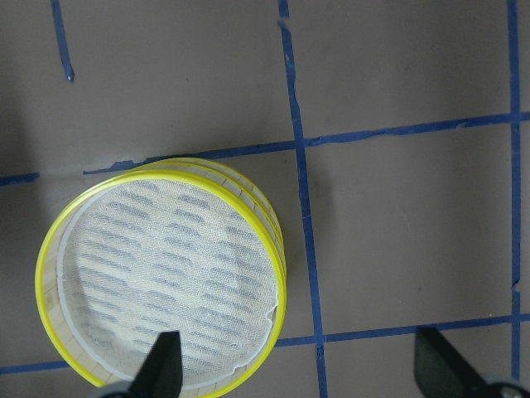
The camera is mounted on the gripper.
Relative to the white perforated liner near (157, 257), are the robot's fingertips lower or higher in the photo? The robot's fingertips are lower in the photo.
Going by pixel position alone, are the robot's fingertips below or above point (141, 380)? In the picture, the robot's fingertips are above point (141, 380).
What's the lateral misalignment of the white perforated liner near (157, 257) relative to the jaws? My estimate is 11.7 centimetres to the left.
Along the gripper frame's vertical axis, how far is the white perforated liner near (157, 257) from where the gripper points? It's 2.1 centimetres down.
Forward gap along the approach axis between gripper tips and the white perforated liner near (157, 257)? Still 20.6 centimetres.
